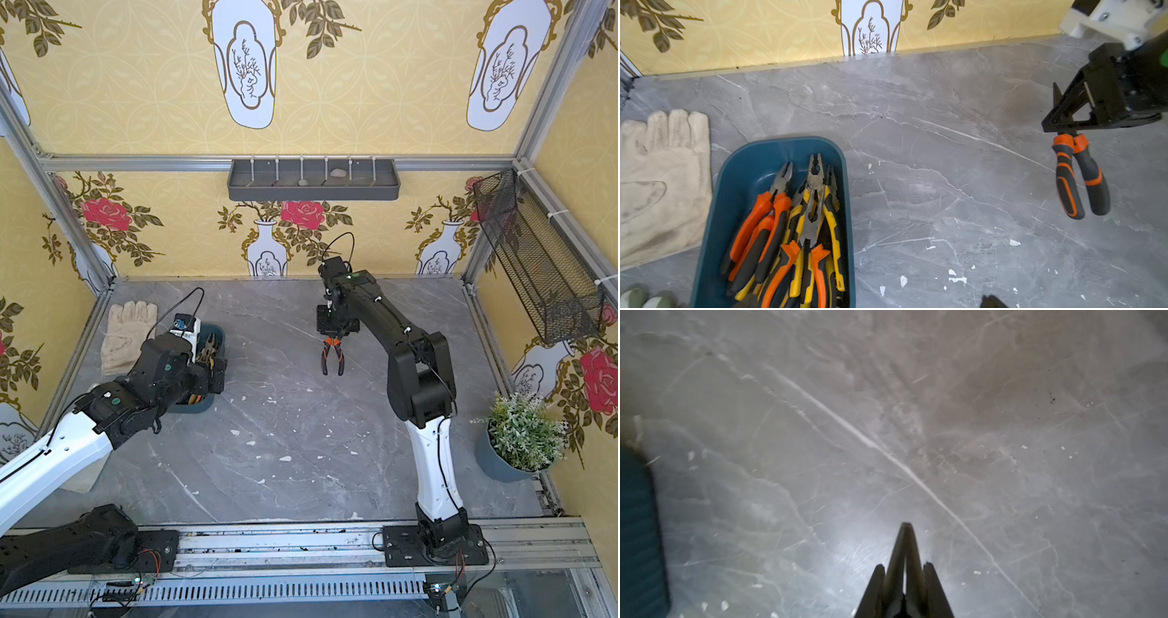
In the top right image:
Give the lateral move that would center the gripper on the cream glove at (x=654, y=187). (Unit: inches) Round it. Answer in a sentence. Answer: The lateral shift required before the jaws line up with the cream glove at (x=654, y=187) is 13 inches left.
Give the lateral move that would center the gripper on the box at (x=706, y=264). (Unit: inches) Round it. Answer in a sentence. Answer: The lateral shift required before the jaws line up with the box at (x=706, y=264) is 7 inches left.
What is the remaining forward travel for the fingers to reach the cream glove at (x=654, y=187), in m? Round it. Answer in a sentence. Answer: The forward distance from the fingertips along the tool axis to the cream glove at (x=654, y=187) is 0.23 meters.
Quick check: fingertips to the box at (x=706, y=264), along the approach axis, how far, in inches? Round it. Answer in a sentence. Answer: Ignoring sideways offset, the box at (x=706, y=264) is ahead of the fingertips along the approach axis by 5 inches.
